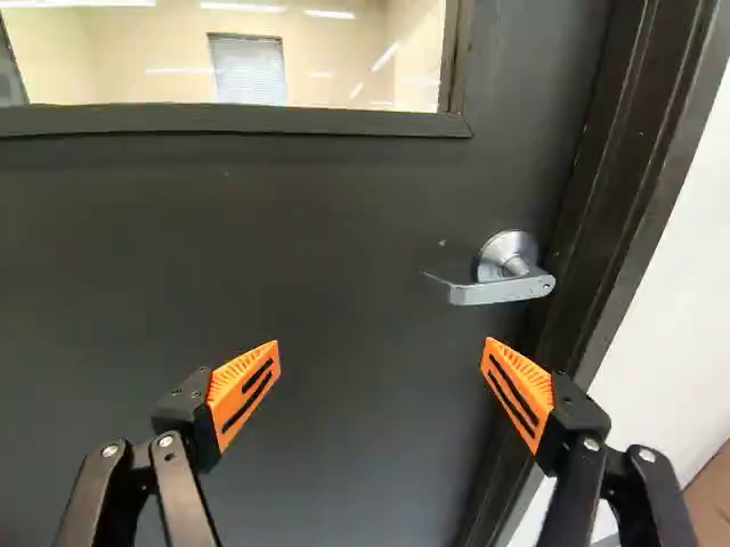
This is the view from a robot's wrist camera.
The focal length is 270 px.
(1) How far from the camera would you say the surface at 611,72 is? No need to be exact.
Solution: Somewhere near 27 centimetres.
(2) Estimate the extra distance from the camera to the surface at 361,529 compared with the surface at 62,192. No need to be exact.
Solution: The surface at 361,529 is farther by 35 centimetres.
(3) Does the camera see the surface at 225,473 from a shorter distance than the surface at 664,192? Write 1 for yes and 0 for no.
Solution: 0
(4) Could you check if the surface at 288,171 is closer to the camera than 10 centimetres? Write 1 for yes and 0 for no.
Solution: 0
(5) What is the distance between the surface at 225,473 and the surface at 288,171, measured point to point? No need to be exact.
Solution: It comes to 46 centimetres.
